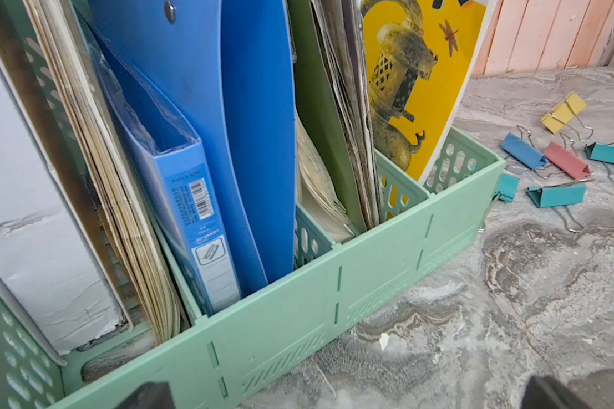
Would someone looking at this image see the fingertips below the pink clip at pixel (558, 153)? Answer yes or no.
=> Yes.
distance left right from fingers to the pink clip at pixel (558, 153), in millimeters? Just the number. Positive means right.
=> +250
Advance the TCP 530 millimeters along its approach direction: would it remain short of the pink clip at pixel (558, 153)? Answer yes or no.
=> No.
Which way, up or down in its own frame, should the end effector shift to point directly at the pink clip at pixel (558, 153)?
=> down
